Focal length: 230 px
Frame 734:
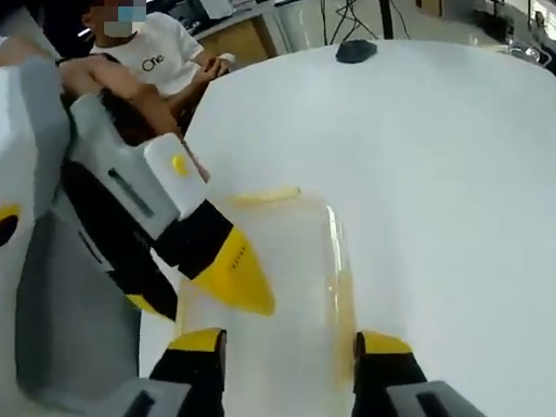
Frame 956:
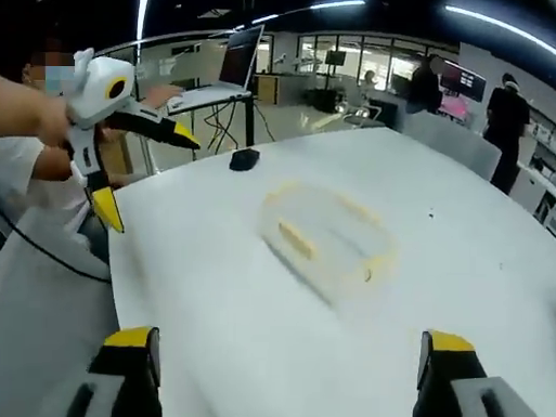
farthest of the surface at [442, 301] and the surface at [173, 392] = The surface at [442, 301]
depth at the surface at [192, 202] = 433 millimeters
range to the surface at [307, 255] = 253 millimeters
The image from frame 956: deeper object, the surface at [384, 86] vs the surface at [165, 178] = The surface at [384, 86]
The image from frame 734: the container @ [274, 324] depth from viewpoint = 184 millimeters
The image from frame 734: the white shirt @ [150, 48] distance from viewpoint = 562 millimeters
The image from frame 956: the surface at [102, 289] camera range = 257 millimeters
